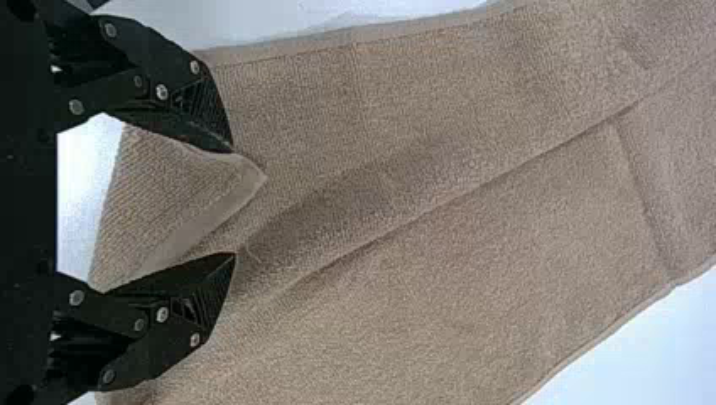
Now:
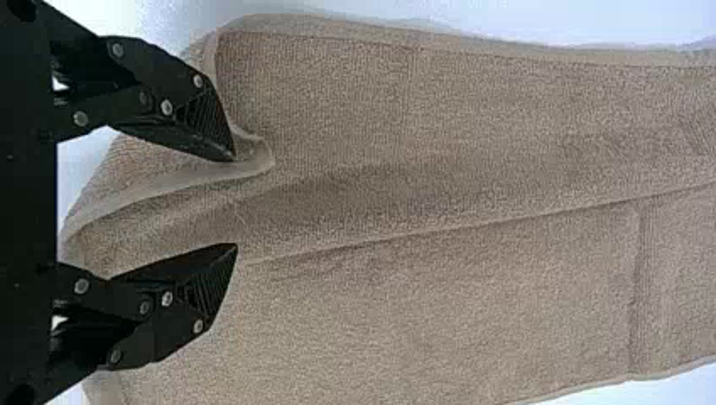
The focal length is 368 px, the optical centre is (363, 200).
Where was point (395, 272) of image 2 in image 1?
[410, 265]
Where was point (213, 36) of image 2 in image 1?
hidden
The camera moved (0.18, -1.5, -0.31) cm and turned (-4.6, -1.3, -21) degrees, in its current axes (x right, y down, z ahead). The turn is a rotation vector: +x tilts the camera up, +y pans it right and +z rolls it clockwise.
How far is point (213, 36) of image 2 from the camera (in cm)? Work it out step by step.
In image 1: hidden, so can't triangulate
Estimated depth ≈ 19.7 cm
